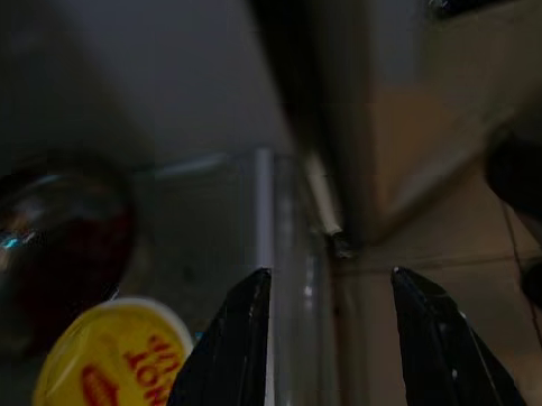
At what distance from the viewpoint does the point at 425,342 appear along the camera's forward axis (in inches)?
3.26

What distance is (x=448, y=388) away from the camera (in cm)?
7.2

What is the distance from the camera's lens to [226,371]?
0.078 meters

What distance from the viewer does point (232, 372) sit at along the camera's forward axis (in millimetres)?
78

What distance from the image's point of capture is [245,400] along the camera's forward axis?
0.073 metres

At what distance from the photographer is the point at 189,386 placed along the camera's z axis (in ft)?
0.247

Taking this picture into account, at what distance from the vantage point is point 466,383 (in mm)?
71

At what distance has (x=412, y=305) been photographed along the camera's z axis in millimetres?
94
